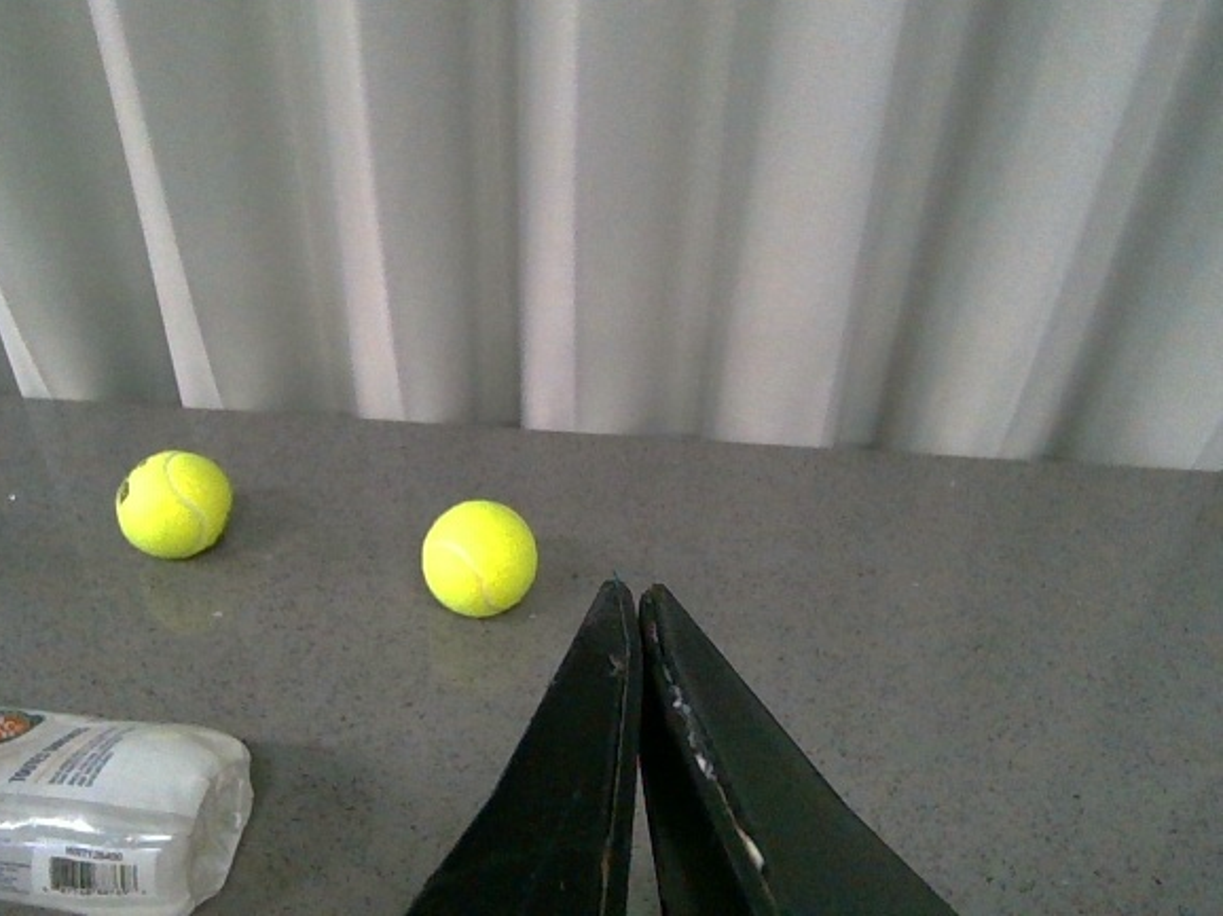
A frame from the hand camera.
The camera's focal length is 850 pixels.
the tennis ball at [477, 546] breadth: 7 cm
